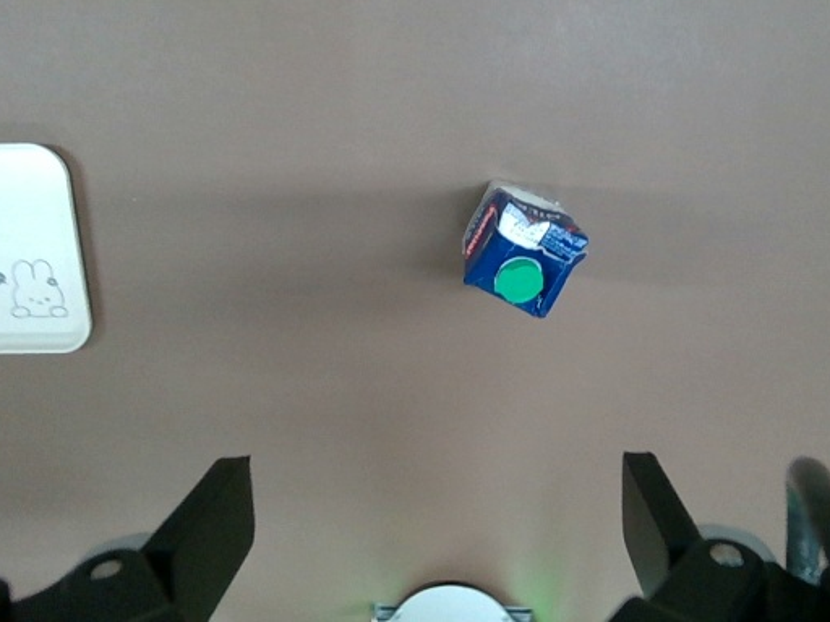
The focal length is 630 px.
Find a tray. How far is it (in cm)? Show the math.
Pixel: (13, 250)
Endpoints: (24, 143), (24, 353)
Size in the image = 353 − 143 = 210 px
True size ≈ 22.3 cm
Depth = focal length × true size ÷ size in the image = 630 × 22.3 ÷ 210 = 66.9 cm
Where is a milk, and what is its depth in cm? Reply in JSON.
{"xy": [521, 253], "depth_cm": 46.7}
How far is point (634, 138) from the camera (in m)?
0.601
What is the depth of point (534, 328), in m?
0.645
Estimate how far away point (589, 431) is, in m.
0.669
